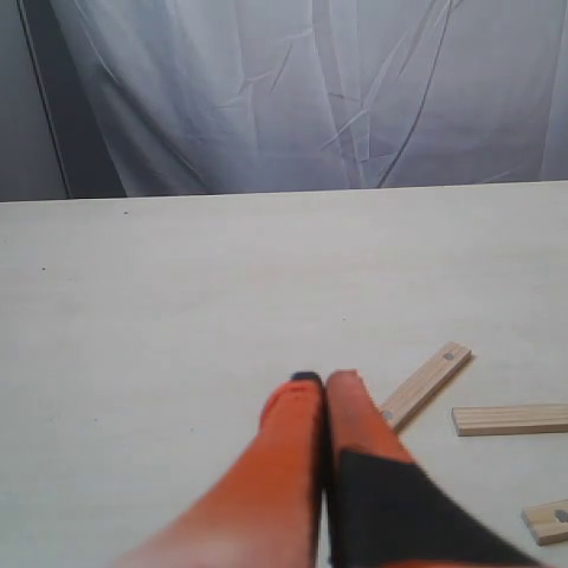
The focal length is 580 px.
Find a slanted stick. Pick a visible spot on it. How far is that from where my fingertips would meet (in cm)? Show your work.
Where the fingertips would meet: at (328, 412), depth ~ 12.0 cm
Slanted stick: at (426, 385), depth ~ 40.5 cm
Ahead = object depth - fingertip depth = 40.5 - 12.0 = 28.5 cm
Right of the fingertips ~ 7.2 cm
Down from the fingertips ~ 5.7 cm
Straight-line distance = sqrt(ahead**2 + right**2 + down**2) = sqrt(28.5**2 + 7.2**2 + 5.7**2) = 29.9 cm
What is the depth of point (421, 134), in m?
0.830
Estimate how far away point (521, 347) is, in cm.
44.0
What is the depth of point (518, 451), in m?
0.355
